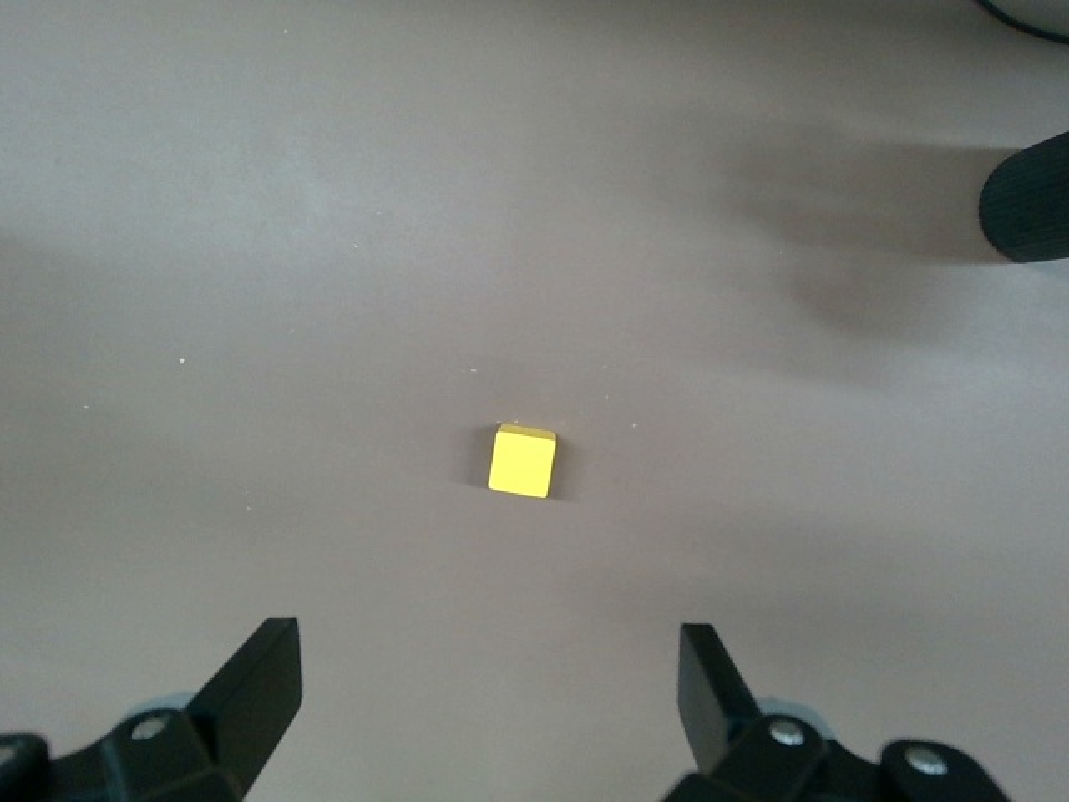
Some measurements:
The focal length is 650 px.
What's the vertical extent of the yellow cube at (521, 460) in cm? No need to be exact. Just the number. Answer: 5
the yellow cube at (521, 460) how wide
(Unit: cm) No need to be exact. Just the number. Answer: 5
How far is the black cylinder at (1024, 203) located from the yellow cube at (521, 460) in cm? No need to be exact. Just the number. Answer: 44
